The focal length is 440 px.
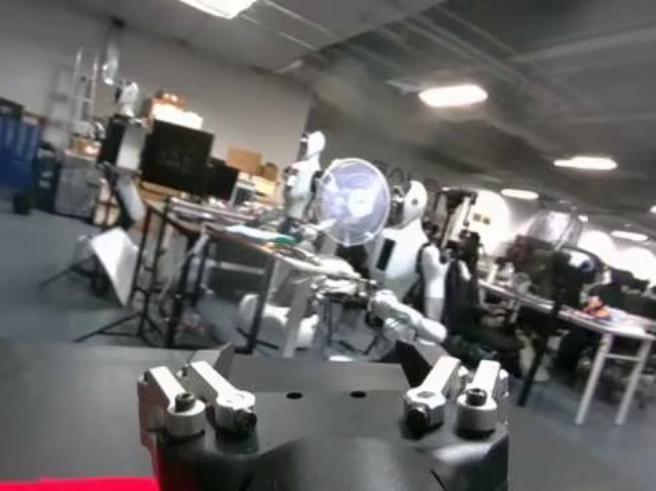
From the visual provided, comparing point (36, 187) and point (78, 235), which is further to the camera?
point (36, 187)

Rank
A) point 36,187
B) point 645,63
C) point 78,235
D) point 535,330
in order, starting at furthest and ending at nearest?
point 36,187 → point 78,235 → point 645,63 → point 535,330

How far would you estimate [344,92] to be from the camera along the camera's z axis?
260.29 inches

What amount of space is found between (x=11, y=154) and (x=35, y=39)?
5.458 feet

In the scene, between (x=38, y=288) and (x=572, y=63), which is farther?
(x=572, y=63)

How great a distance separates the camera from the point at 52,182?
554.9cm

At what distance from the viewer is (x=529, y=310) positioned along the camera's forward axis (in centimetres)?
343.8

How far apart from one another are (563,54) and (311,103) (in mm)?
3505

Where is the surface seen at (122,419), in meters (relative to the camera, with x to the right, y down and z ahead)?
(-0.207, 0.175, 0.425)

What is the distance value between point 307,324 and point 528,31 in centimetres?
329.0

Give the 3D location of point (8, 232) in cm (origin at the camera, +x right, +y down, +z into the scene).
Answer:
(-299.9, -11.9, 390.2)

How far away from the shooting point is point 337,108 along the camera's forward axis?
6645mm

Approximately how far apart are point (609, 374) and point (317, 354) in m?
2.94

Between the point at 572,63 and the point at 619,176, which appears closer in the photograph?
the point at 572,63

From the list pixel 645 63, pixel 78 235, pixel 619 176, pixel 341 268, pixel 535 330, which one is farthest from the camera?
pixel 619 176

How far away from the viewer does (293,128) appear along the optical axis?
23.294 feet

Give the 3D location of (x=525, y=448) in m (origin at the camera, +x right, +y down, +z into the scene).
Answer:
(0.281, 0.291, 0.641)

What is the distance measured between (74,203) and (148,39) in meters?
2.71

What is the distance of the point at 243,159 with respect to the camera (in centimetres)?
691.5

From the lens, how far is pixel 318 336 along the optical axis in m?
3.46

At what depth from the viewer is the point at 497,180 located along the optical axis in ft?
21.43

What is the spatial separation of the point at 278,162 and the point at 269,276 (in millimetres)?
4903

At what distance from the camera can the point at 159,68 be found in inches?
252.68
